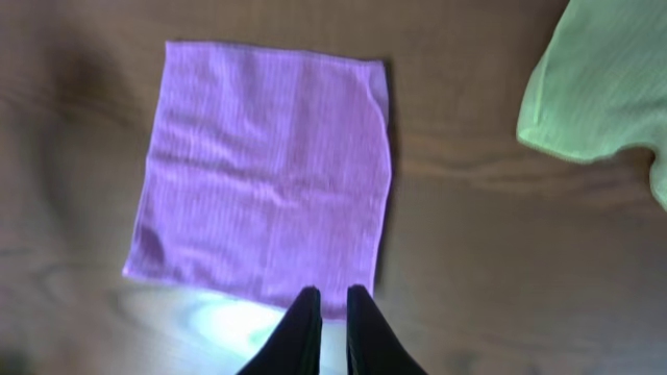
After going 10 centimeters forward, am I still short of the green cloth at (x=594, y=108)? Yes.
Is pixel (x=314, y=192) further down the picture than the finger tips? No.
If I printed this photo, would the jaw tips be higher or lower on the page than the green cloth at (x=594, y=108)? The jaw tips are lower in the photo.
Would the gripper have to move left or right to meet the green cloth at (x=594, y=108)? In the photo, the green cloth at (x=594, y=108) is found to the right of the gripper.
